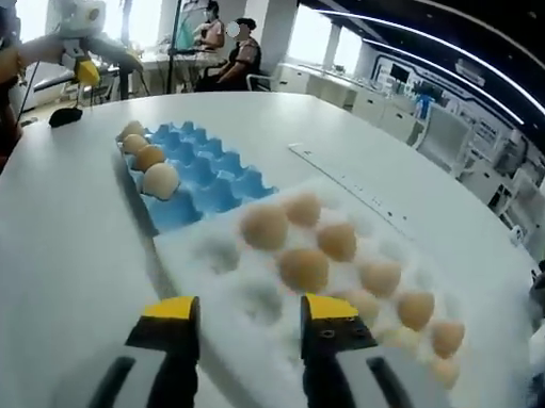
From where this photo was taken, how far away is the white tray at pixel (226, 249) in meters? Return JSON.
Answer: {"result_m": 0.177}
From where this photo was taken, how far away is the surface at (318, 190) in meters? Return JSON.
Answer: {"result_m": 0.278}
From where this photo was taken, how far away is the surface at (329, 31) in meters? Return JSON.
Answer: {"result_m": 4.702}
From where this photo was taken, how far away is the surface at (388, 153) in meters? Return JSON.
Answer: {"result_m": 0.584}
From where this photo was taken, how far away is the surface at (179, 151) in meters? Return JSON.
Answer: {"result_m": 0.283}
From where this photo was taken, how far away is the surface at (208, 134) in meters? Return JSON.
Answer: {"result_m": 0.408}
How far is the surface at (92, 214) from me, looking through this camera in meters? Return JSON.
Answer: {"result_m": 0.195}
